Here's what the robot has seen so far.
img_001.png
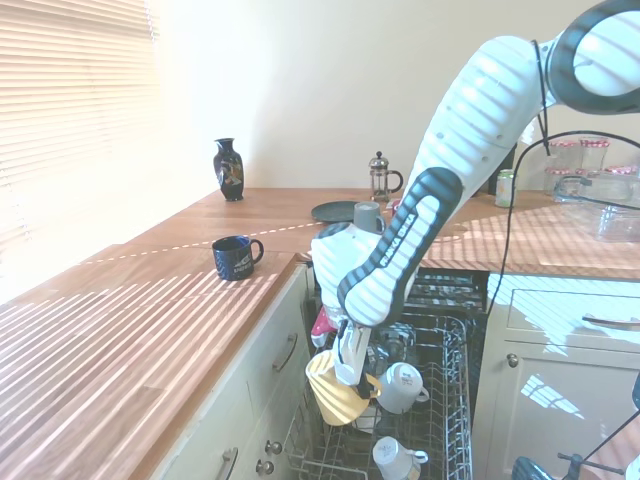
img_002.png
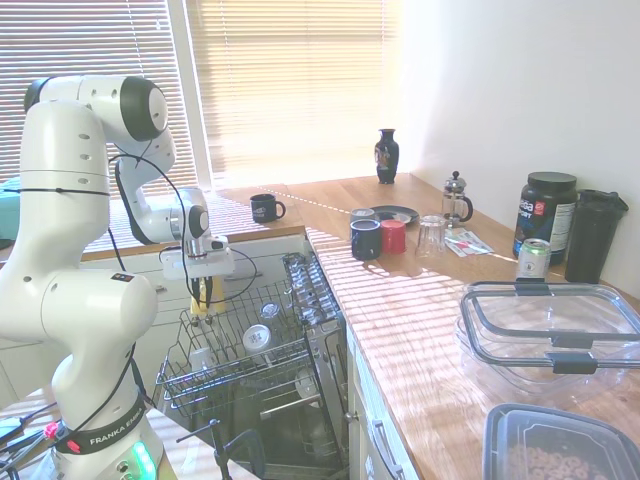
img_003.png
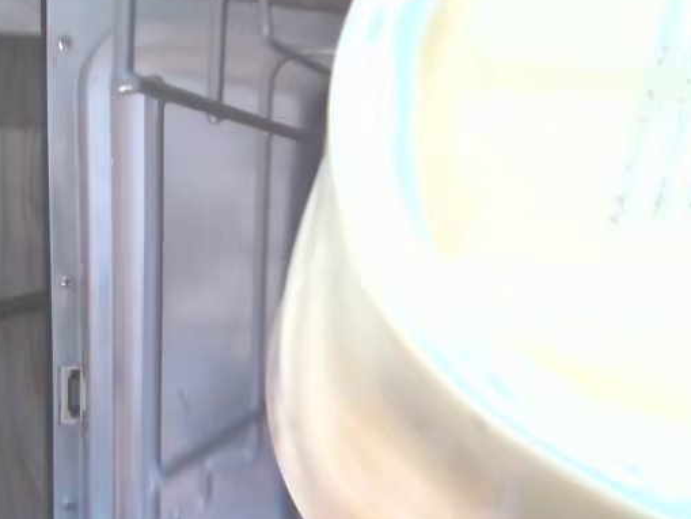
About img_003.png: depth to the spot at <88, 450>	44.3 centimetres
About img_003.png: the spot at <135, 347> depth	43.4 centimetres
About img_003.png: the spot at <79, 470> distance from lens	44.5 centimetres
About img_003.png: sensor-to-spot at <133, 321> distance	43.3 centimetres
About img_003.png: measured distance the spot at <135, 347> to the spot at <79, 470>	7.6 centimetres
